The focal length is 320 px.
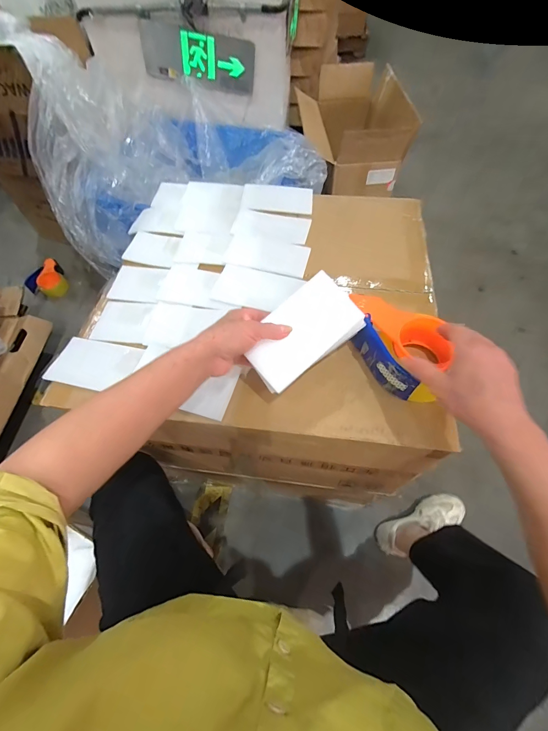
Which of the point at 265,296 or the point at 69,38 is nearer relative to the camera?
the point at 265,296

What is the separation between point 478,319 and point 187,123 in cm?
131.2

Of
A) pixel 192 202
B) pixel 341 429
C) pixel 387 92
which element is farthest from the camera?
pixel 387 92

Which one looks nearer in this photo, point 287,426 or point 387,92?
point 287,426

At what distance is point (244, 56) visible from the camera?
3.457ft

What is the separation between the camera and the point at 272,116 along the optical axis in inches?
48.13

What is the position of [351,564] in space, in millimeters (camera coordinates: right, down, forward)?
(190, 486, 789)

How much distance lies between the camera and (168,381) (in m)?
0.32

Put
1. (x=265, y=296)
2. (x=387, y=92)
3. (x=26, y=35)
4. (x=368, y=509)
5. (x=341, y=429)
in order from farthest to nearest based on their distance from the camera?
(x=387, y=92) → (x=26, y=35) → (x=368, y=509) → (x=265, y=296) → (x=341, y=429)

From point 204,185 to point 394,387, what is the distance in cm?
58.5

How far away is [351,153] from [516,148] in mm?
1449

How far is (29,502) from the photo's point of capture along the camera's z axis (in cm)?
23.1

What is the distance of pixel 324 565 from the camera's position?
31.34 inches

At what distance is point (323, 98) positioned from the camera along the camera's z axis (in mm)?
1500

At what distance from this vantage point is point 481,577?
1.540ft

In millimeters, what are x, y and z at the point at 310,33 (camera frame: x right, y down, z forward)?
(171, -1555, 1513)

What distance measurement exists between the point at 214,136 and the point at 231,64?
209 mm

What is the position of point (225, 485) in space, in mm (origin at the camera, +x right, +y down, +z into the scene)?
(-135, 337, 909)

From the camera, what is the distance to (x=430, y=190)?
1.60 m

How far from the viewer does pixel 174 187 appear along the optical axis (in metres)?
0.70

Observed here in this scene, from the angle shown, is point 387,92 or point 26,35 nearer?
point 26,35

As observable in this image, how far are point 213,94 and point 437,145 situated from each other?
1359 millimetres

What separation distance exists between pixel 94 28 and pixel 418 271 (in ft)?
4.37
